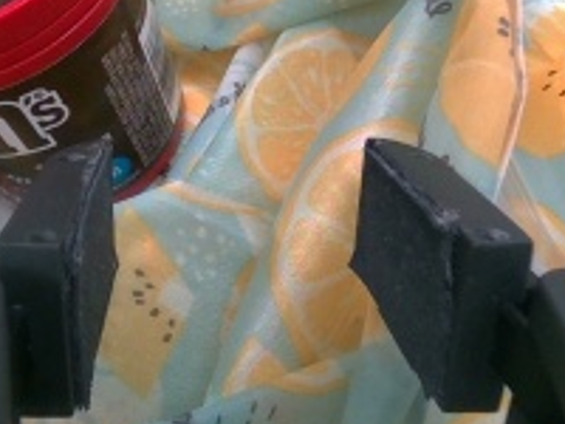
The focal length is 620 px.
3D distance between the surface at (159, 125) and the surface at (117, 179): 0.017 m
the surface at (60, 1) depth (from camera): 0.108 m
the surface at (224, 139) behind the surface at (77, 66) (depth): 0.035 m
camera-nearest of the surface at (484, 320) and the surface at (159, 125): the surface at (484, 320)
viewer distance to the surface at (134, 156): 0.150 m
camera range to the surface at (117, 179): 0.150 m
